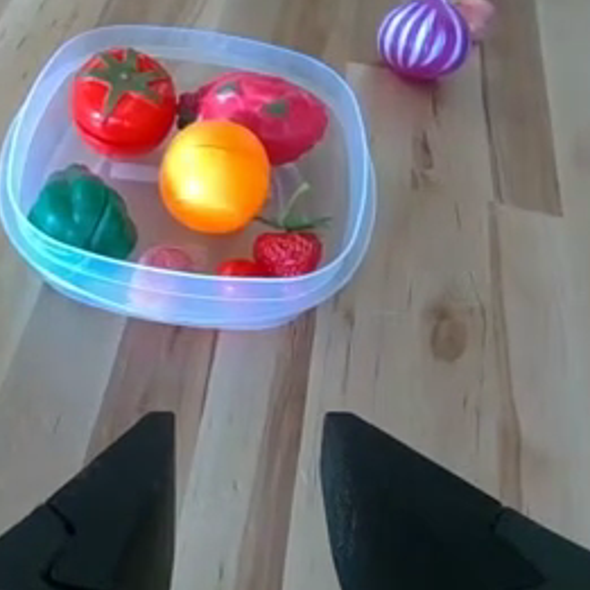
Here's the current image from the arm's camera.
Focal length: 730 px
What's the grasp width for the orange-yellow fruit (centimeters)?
roughly 5.1 cm
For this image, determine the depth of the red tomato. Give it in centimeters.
roughly 35.2 cm
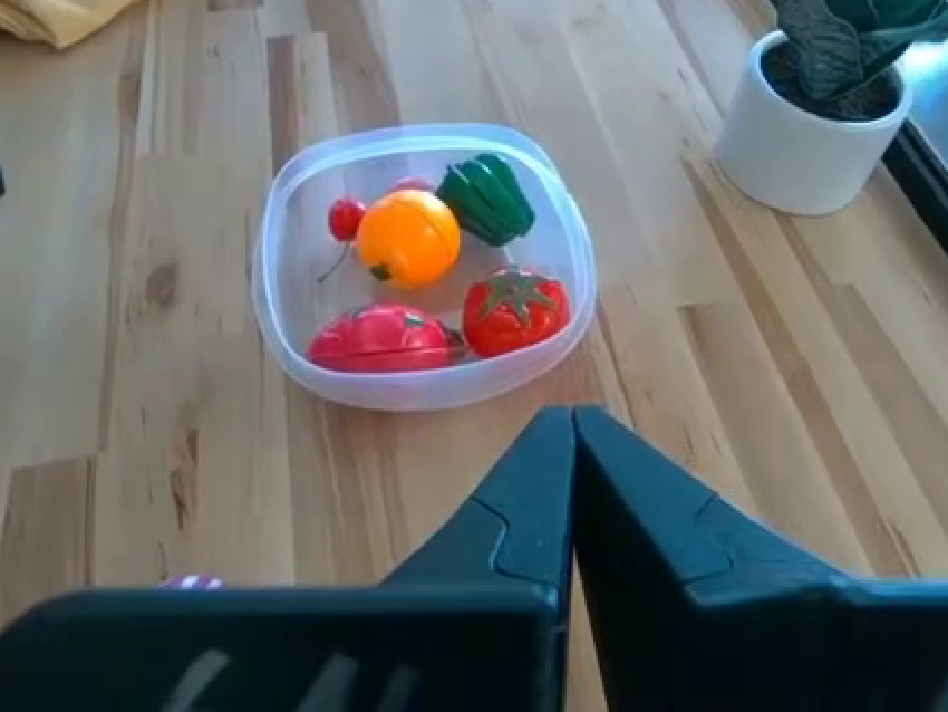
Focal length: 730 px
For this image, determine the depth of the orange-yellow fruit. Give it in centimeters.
roughly 39.7 cm
